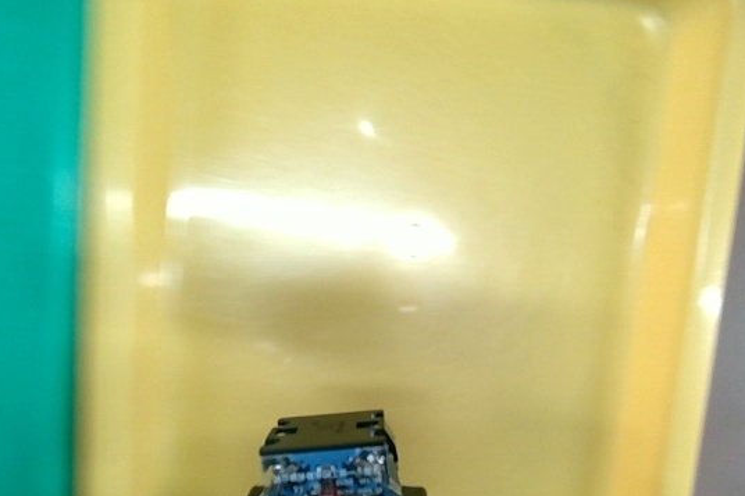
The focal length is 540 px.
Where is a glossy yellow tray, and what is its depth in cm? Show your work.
Position in the image: (442, 207)
Edge pixels: (84, 288), (718, 312)
Size in the image = sqrt((718 - 84)^2 + (312 - 288)^2) = 634 px
Real size ≈ 26.8 cm
Distance from the camera = focal length * real size / size in the image = 540 * 26.8 / 634 = 22.8 cm
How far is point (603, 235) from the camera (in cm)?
25.3
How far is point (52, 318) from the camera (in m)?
0.234
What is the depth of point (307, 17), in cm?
23.3
